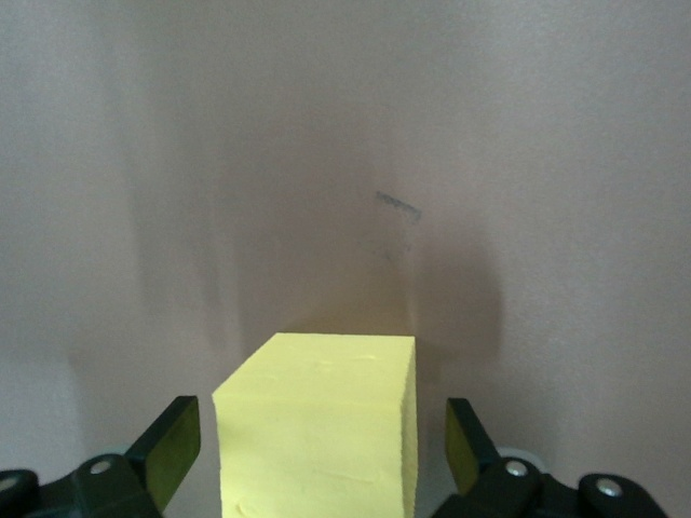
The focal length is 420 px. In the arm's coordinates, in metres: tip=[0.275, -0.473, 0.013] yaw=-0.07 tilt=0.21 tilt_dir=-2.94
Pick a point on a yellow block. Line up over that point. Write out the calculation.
Yellow block: pixel (319, 433)
Spot straight below the gripper: (322, 421)
Error right in the picture: about 0.009 m
Error up in the picture: about 0.018 m, ignoring height (the point only appears below the landing spot because of the viewpoint)
Picture right, in the arm's axes = (cos(yaw), sin(yaw)) = (cos(-0.07), sin(-0.07)) = (0.998, -0.070)
Picture up, in the arm's axes = (-sin(yaw), cos(yaw)) = (0.070, 0.998)
Move = error right * picture right + error up * picture up = 0.009 * (0.998, -0.070) + 0.018 * (0.070, 0.998) = (0.010, 0.017) m
Goal = tip + move = (0.275, -0.473) + (0.010, 0.017) = (0.285, -0.456) m
Length of the move = sqrt(0.010^2 + 0.017^2) = 0.01972 m
Lined up already (within 0.02 m)? 0.01972 < 0.02, so yes
